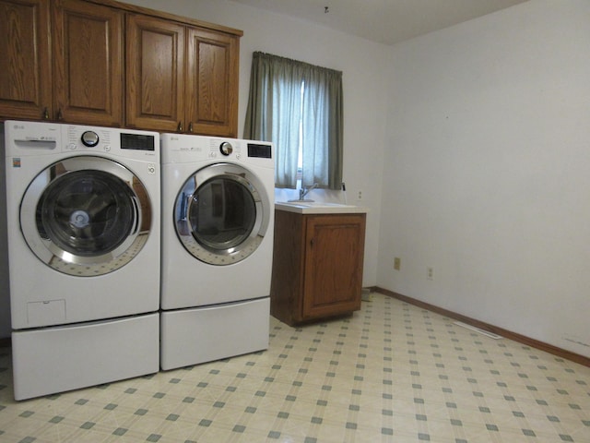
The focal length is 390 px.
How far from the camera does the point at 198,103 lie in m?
2.42

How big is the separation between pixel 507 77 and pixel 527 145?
1.74 ft

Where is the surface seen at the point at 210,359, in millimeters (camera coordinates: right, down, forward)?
(-493, 805, 2293)

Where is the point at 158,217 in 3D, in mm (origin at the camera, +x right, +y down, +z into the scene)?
(-711, -22, 2039)

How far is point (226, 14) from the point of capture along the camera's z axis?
9.50 ft

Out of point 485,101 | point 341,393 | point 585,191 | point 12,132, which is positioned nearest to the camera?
point 12,132

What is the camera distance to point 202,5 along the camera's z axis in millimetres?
2807

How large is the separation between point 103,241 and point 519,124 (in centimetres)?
278

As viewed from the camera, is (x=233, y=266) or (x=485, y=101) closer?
(x=233, y=266)

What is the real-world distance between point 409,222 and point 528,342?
1.33m

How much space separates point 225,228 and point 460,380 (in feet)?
5.22

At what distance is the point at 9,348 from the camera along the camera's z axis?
2.40 meters

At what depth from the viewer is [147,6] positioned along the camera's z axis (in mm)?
2629

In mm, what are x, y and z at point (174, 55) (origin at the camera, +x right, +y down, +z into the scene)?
(-707, -972, 2307)

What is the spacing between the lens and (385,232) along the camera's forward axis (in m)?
3.86

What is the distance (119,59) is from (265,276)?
147 cm

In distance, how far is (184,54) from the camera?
234 centimetres

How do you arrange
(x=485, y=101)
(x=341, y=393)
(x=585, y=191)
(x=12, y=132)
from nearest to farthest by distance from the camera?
(x=12, y=132)
(x=341, y=393)
(x=585, y=191)
(x=485, y=101)

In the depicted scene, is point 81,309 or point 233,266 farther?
point 233,266

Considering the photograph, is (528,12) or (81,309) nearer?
(81,309)

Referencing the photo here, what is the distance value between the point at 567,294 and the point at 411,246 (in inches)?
50.4

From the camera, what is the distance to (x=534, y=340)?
2.72 metres

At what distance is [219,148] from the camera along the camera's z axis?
216cm
